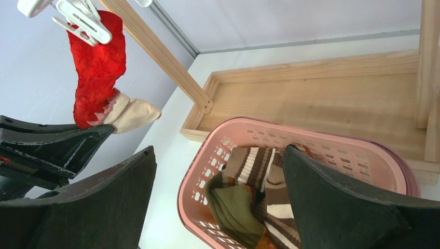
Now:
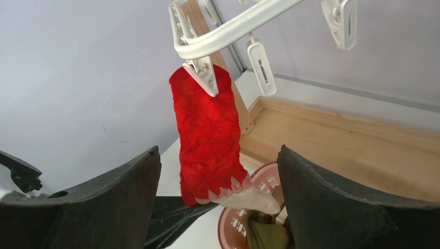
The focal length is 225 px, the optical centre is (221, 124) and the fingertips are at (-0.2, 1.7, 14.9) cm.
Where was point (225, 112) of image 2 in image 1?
[114, 55]
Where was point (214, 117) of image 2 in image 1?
[104, 59]
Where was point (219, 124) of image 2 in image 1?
[109, 65]
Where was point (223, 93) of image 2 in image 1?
[114, 39]
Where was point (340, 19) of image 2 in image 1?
out of view
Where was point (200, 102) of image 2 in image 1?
[96, 46]
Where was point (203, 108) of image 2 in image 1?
[97, 51]
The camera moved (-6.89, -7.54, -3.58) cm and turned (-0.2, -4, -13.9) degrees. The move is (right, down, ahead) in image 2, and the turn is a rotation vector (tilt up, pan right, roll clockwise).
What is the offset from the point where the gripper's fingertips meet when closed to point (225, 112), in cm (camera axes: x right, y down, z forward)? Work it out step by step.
Same point in image 1: (114, 55)
Lens distortion: small
Without the rotation = (114, 55) rotated by (0.2, 4, 13.9) degrees = (151, 35)
Disparity in y = 35 - 112 = -77 px
Pixels from centre = 35 - 124 = -89 px
Depth = (focal length * move down - pixels from centre * move ahead) / disparity = (225 * (-7.54) - (-89) * (-3.58)) / (-77) = (-1696.5 - 318.62) / (-77) = -2015.12 / (-77) = 26.2 cm
Right of the camera = (x - centre x) * depth / focal length = (225 - 221) * 26.2 / 225 = 0.5 cm
Down from the camera = (y - centre y) * depth / focal length = (112 - 124) * 26.2 / 225 = -1.4 cm
From the fingertips = (right, down, depth) - fingertips = (0.5, -1.4, 26.2) - (-0.2, 1.7, 14.9) = (0.7, -3.1, 11.3) cm
Between the fingers? no
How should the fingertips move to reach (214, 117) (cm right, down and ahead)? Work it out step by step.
Same point in image 1: (104, 59)
Lens distortion: small
Without the rotation = (104, 59) rotated by (0.2, 4, 13.9) degrees = (141, 37)
Disparity in y = 37 - 117 = -80 px
Pixels from centre = 37 - 124 = -87 px
Depth = (focal length * move down - pixels from centre * move ahead) / disparity = (225 * (-7.54) - (-87) * (-3.58)) / (-80) = (-1696.5 - 311.46) / (-80) = -2007.96 / (-80) = 25.1 cm
Right of the camera = (x - centre x) * depth / focal length = (214 - 221) * 25.1 / 225 = -0.8 cm
Down from the camera = (y - centre y) * depth / focal length = (117 - 124) * 25.1 / 225 = -0.8 cm
From the fingertips = (right, down, depth) - fingertips = (-0.8, -0.8, 25.1) - (-0.2, 1.7, 14.9) = (-0.6, -2.5, 10.2) cm
Between the fingers? no
